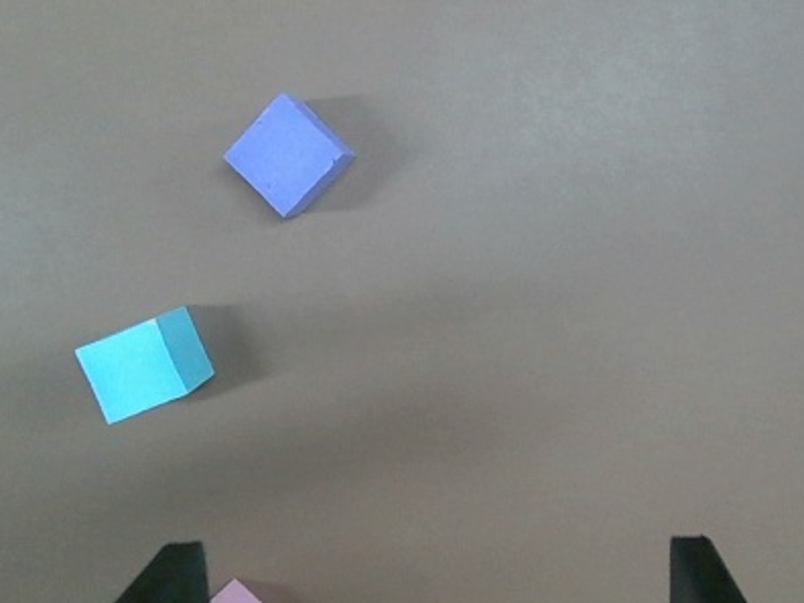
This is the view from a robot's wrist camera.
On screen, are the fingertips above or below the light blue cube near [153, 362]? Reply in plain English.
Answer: In the photo, the fingertips are below the light blue cube near [153, 362].
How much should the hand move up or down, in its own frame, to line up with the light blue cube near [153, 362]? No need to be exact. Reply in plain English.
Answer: The up/down offset of the light blue cube near [153, 362] from the tool axis, in the gripper's frame, is 0.05 meters down.
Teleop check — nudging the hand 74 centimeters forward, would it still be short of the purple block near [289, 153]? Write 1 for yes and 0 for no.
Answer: 0
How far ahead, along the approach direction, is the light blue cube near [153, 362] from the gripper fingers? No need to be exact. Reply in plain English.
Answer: Moving straight along its axis, the tool tip reaches the level of the light blue cube near [153, 362] after 0.38 meters.
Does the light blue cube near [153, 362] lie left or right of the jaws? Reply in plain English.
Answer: With respect to the fingers, the light blue cube near [153, 362] is located on the left.
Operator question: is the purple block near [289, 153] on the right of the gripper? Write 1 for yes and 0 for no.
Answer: 0
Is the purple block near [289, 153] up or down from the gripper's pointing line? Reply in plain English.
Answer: In the gripper frame, pointing straight at the purple block near [289, 153] requires the gripper to move up.
